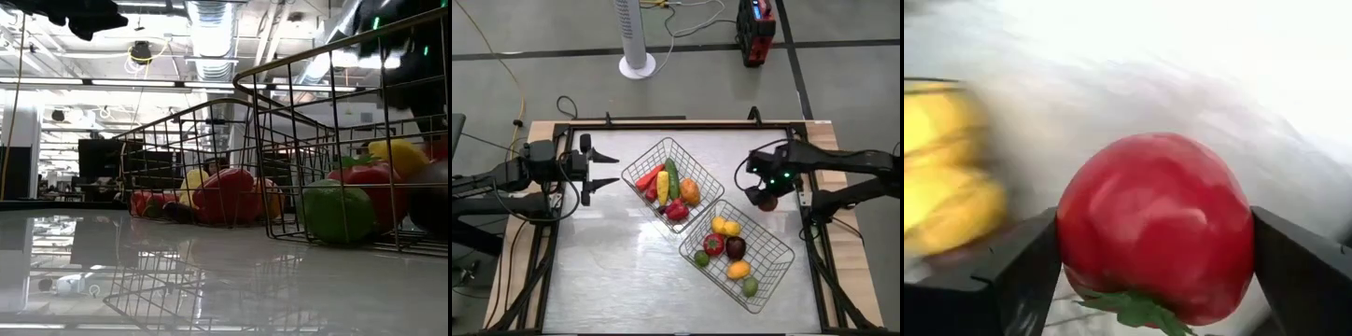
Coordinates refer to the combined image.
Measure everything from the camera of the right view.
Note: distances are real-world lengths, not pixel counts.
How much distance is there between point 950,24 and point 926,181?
0.316 ft

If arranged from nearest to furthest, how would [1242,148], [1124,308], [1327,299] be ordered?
[1327,299]
[1124,308]
[1242,148]

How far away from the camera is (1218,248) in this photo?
8.3 centimetres

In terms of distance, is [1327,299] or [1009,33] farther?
[1009,33]

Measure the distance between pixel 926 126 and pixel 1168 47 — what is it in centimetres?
14.6

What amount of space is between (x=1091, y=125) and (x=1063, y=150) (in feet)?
0.090

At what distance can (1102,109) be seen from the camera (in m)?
0.194

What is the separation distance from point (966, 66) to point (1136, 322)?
0.185 metres

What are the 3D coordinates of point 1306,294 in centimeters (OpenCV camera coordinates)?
(4.4, 3.1, 7.4)

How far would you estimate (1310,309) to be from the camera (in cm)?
7.2

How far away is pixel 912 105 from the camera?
172 millimetres

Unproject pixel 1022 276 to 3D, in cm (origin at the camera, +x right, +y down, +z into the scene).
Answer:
(-2.5, 2.6, 7.2)

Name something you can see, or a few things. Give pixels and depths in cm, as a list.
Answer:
- round red fruit (1156, 224): 8.2 cm

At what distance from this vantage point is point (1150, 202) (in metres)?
0.083

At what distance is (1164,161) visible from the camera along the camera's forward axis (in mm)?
89

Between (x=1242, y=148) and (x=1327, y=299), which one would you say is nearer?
(x=1327, y=299)

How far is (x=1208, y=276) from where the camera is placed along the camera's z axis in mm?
83

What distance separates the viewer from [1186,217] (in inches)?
3.23
